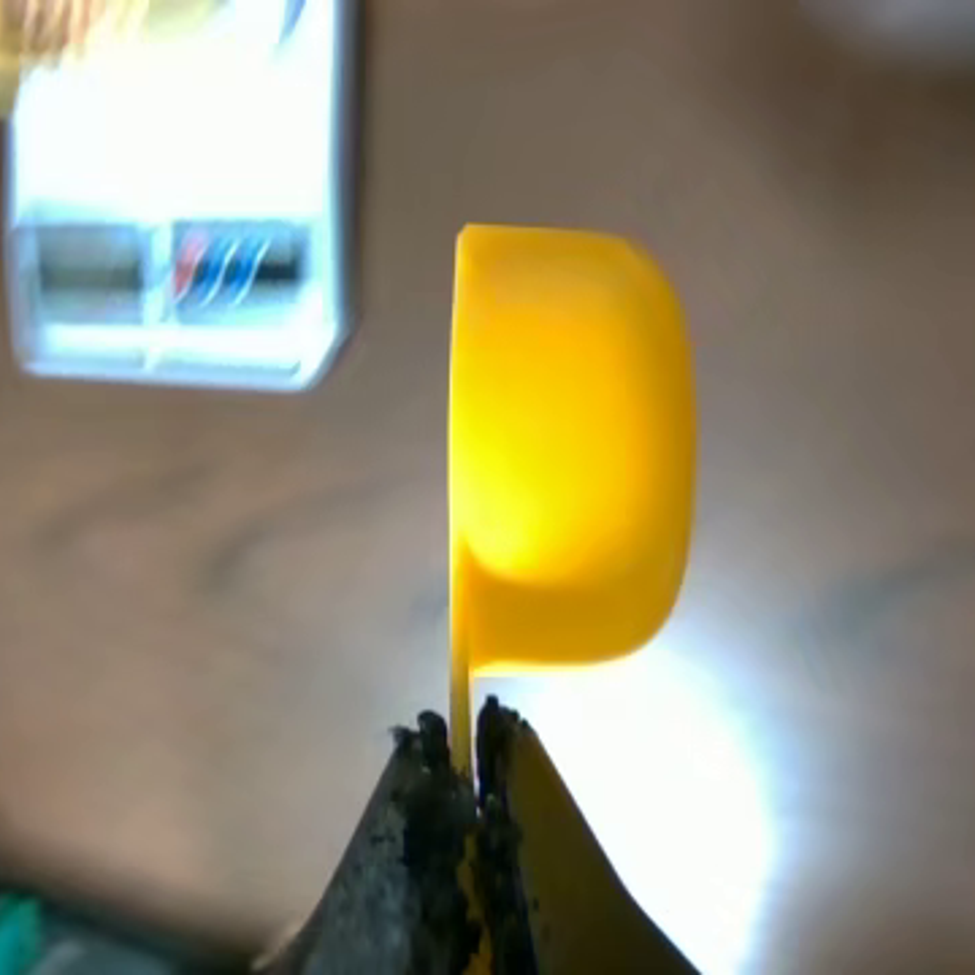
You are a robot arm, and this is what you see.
(1) For my lab report, what is the width of the bright yellow scoop at [570, 402]?
Solution: 2.8 cm
(2) Work out whether the scale or the bright yellow scoop at [570, 402] is the more distant one.
Solution: The scale
